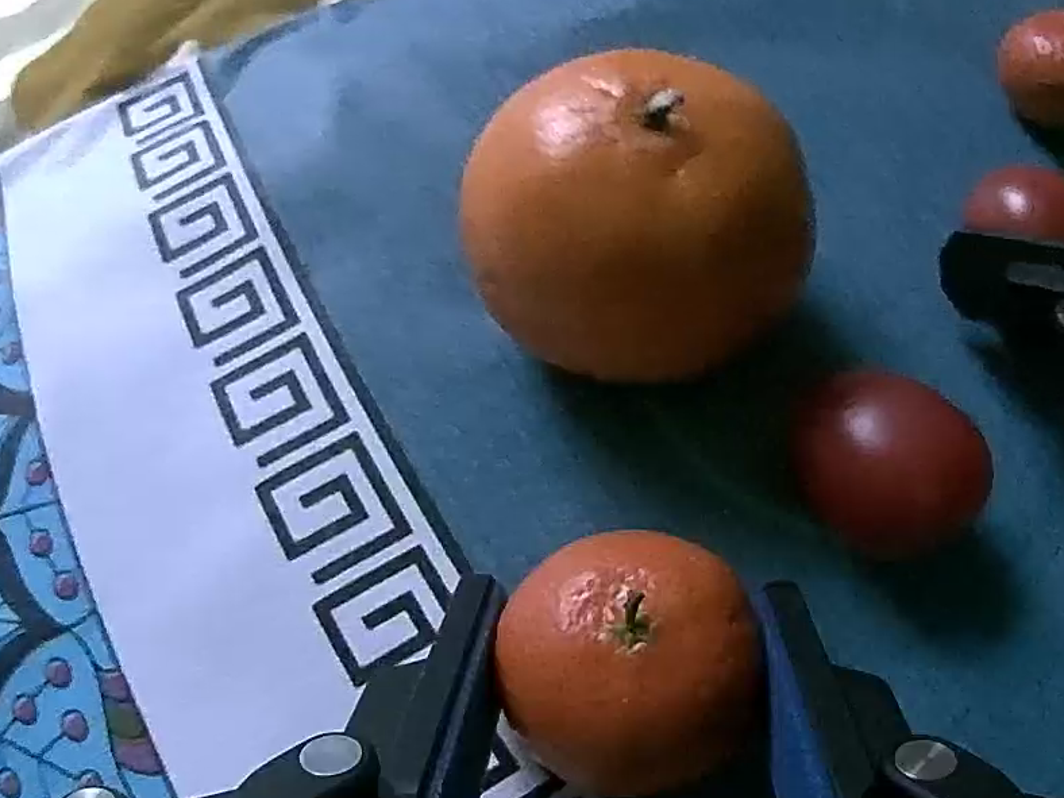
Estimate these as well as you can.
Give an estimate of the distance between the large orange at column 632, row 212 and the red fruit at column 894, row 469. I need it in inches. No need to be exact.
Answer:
2in.
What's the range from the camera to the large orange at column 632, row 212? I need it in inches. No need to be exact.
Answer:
5in.
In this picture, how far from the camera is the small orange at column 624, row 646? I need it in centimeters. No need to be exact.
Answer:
10cm.
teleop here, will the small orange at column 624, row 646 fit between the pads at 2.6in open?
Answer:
Yes.
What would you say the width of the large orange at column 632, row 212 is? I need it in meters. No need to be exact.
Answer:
0.06m.
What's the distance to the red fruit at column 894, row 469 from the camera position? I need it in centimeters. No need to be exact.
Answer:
13cm.
